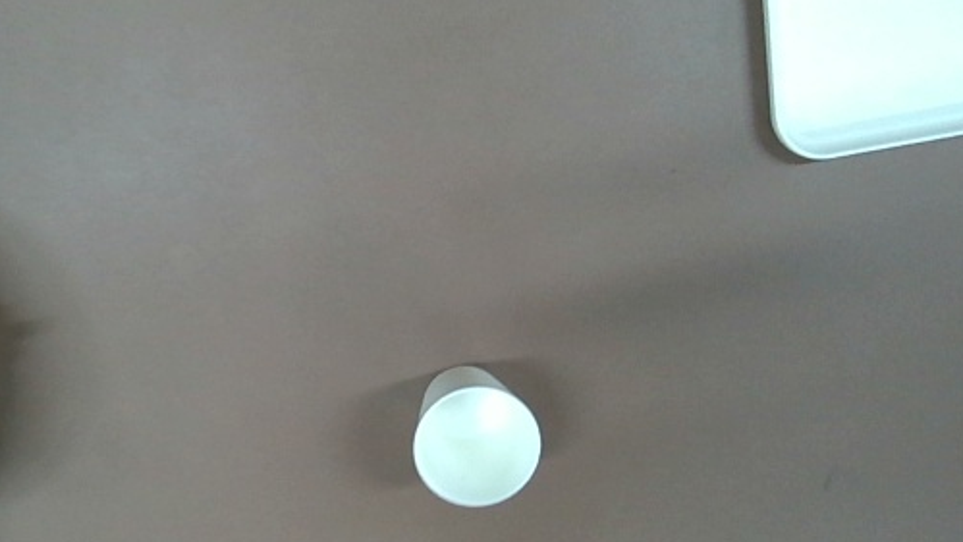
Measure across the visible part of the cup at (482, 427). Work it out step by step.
Real span ≈ 7.6 cm
Edge pixels: (426, 484), (515, 395)
Span in the image = √((515 - 426)² + (484 - 395)²) = 126 px
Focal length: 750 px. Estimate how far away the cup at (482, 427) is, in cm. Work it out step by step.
Distance from the camera = focal length · real span / span in the image = 750 · 7.6 / 126 = 45.2 cm
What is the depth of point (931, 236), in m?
0.503
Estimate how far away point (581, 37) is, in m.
0.482
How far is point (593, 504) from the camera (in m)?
0.549
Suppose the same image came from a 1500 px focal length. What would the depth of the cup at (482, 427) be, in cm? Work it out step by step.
Distance from the camera = focal length · real span / span in the image = 1500 · 7.6 / 126 = 90.5 cm
